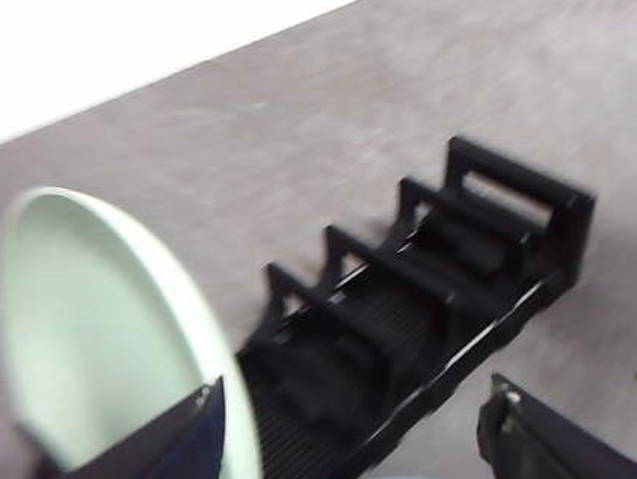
- Is a pale green plate in the frame?
- yes
- Depth estimate for the surface at (491, 46), please. I need it in cm.
- About 78.6 cm from the camera.
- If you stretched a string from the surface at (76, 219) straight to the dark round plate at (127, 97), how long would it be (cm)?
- I don't see the dark round plate anywhere in the frame.
- Depth estimate for the surface at (319, 404), please. I need it in cm.
- The camera is 41.2 cm from the surface at (319, 404).
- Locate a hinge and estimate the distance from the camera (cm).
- There isn't a hinge in this view.
